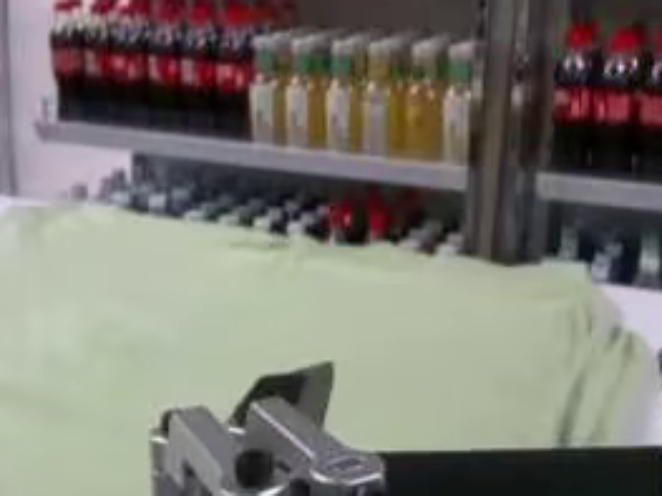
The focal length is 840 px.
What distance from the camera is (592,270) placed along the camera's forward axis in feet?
4.431

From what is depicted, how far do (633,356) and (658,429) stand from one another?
2.89 inches

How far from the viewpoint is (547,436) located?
424 mm

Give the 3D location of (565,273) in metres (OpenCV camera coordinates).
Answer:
(0.188, 0.021, 0.649)

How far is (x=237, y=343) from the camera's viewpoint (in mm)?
543

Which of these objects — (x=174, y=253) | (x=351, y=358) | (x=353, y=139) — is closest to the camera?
(x=351, y=358)

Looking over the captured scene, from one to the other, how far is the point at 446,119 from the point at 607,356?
92.6 centimetres

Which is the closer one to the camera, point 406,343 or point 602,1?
point 406,343

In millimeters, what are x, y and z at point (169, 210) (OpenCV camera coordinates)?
(-297, -74, 1672)

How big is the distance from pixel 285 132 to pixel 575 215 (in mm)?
559

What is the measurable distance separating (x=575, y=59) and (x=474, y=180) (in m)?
0.253

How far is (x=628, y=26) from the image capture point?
1375 mm

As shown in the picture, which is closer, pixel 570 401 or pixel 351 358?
pixel 570 401

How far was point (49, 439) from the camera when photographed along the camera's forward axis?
0.437 meters

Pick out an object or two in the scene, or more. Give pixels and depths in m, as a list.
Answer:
- shirt [44, 378]: 0.503 m

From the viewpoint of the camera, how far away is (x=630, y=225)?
148.2 centimetres

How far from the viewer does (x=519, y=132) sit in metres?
1.252

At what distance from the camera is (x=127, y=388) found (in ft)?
1.593
